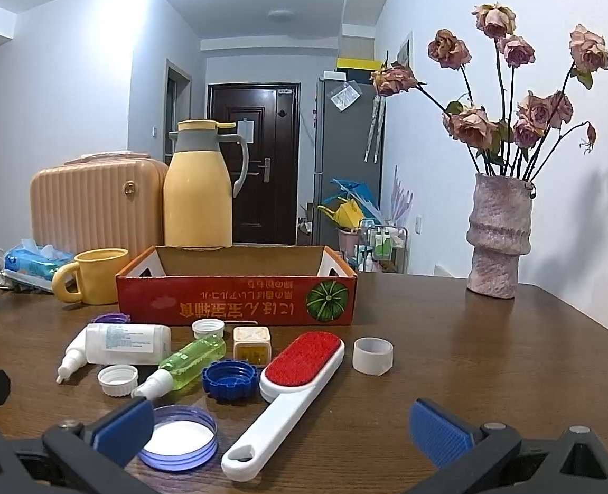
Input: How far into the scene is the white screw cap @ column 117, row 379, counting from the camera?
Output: 341 millimeters.
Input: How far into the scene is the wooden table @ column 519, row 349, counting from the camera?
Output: 484 millimeters.
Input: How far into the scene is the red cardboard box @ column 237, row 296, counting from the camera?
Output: 516 millimeters.
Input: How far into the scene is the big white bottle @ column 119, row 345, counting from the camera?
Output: 355 millimeters.
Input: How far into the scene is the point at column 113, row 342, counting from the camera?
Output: 354 millimeters.
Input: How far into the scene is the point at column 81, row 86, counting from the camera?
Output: 2682 millimeters.
